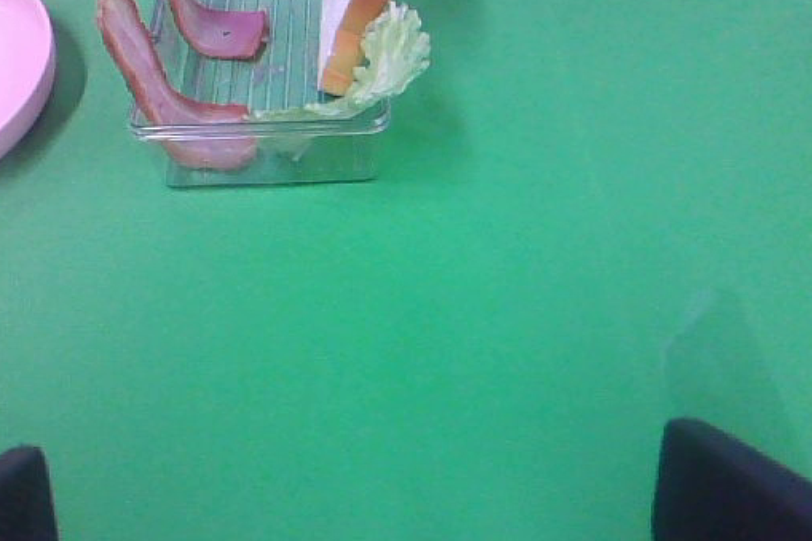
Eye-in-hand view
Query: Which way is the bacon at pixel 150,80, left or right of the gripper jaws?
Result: left
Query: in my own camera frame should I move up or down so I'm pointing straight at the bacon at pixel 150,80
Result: up
